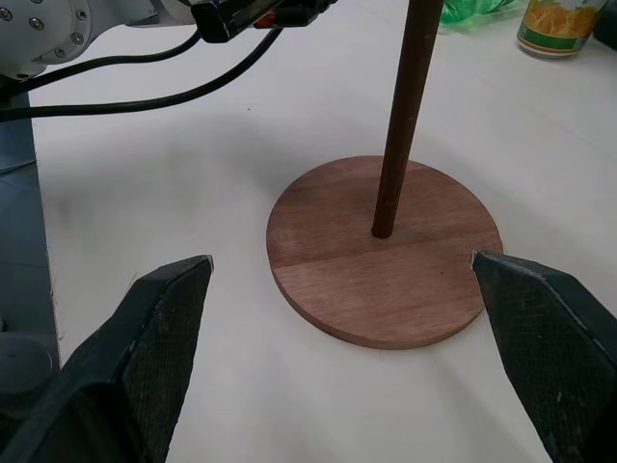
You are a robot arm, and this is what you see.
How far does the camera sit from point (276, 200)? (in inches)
Point (276, 200) sits about 10.5 in away.
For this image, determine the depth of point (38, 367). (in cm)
About 33.6 cm.
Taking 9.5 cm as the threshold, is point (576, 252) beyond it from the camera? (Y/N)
Y.
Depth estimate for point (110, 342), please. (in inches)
2.4 in, roughly.
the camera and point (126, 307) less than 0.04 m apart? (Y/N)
N.
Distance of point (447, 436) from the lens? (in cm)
It's about 17.1 cm away.
